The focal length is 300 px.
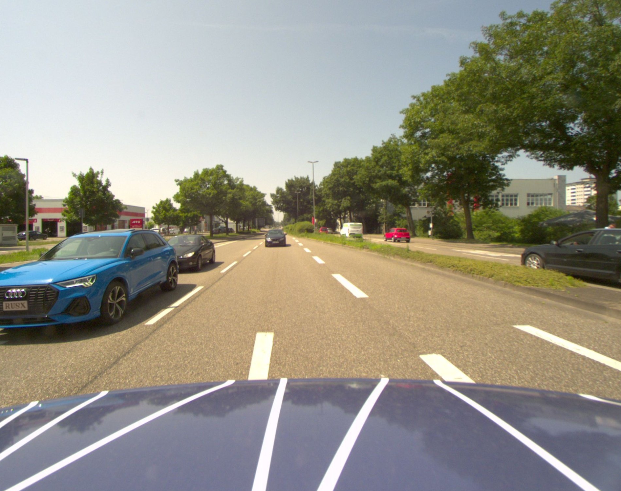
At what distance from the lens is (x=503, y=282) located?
739 centimetres

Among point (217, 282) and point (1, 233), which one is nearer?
point (217, 282)

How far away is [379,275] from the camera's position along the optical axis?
1021cm

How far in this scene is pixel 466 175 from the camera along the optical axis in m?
28.1

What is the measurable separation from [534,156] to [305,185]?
5495 centimetres

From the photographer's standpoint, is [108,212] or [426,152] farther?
[108,212]

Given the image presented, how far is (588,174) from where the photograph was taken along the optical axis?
61.6 ft

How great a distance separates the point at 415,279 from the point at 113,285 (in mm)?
7791

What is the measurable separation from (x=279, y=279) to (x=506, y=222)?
44994mm

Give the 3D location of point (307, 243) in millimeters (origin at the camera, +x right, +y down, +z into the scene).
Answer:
(-464, -242, 28296)

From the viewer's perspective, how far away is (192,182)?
41246mm

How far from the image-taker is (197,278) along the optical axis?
10.2m

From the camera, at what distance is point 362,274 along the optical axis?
10.3m

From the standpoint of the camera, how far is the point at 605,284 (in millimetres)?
7732

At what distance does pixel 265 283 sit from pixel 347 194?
2121 inches

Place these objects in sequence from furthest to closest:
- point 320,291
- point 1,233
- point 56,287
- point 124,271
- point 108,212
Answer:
point 108,212 → point 1,233 → point 320,291 → point 124,271 → point 56,287

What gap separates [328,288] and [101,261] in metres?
5.44

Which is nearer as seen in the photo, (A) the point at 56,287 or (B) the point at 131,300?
(A) the point at 56,287

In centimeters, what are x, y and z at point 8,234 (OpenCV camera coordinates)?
(-2489, -89, 2233)

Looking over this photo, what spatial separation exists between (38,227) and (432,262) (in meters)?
67.4

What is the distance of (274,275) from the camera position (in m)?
10.5

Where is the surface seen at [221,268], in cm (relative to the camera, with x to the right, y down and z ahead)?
(-382, 95, 1233)

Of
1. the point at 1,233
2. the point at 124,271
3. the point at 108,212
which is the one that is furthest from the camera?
the point at 108,212
